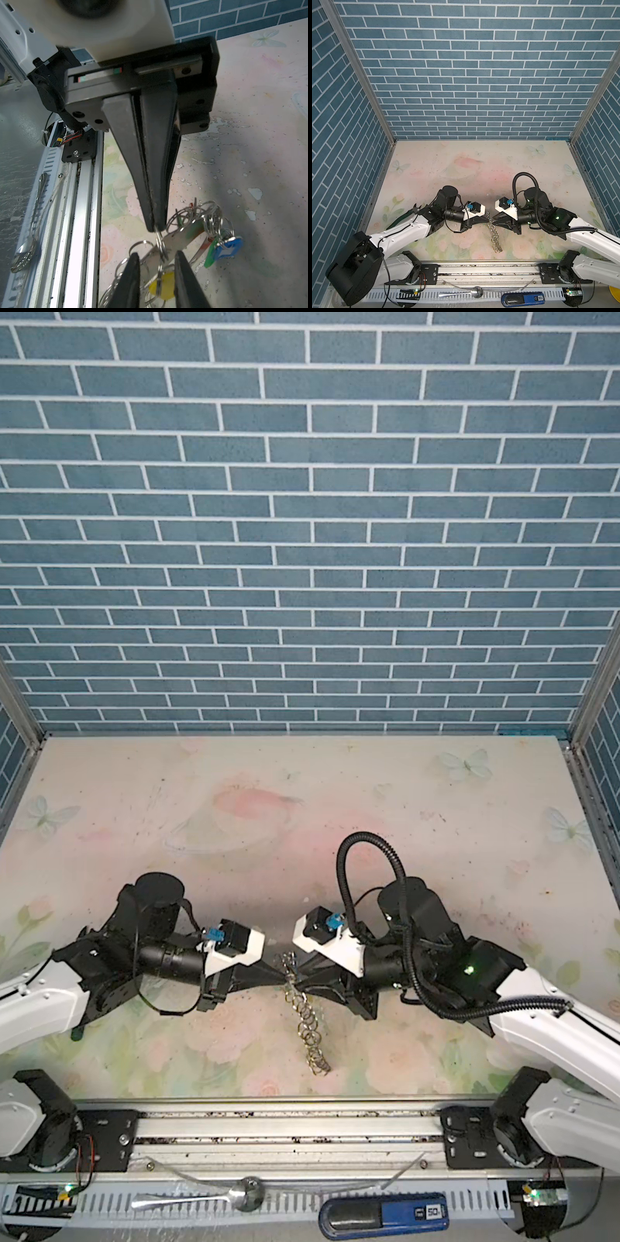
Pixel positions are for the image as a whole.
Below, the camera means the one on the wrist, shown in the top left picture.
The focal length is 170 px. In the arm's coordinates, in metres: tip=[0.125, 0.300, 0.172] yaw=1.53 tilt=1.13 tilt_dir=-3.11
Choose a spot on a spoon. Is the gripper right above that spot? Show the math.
Spoon: pixel (29, 240)
Spot straight below the gripper: (171, 285)
Error right in the image: about -0.219 m
Error up in the image: about 0.056 m
Image right, in the arm's axes = (cos(yaw), sin(yaw)) = (cos(1.53), sin(1.53)) = (0.041, 0.999)
Image up, in the arm's axes = (-sin(yaw), cos(yaw)) = (-0.999, 0.041)
Move = error right * image right + error up * image up = -0.219 * (0.041, 0.999) + 0.056 * (-0.999, 0.041) = (-0.065, -0.216) m
Target = tip + move = (0.125, 0.300) + (-0.065, -0.216) = (0.060, 0.084) m
Distance to move = sqrt((-0.065)^2 + (-0.216)^2) = 0.226 m
Lined up (within 0.02 m)? 0.226 >= 0.02, so no
